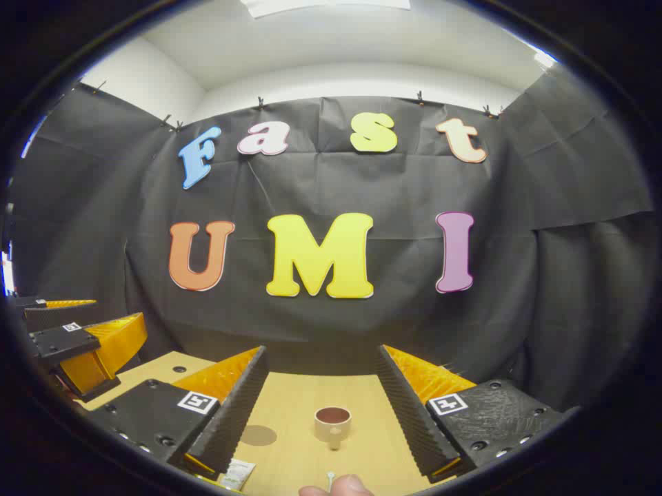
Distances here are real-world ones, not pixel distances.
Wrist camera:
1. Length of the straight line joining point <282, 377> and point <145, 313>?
680 mm
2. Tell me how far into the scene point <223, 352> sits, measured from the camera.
Its depth is about 682 mm.
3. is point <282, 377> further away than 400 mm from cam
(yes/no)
Yes
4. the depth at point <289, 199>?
Point <289, 199> sits about 780 mm away.
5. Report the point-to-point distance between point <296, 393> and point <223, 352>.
I'd say 340 mm.
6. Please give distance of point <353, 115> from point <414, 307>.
934 mm or so.
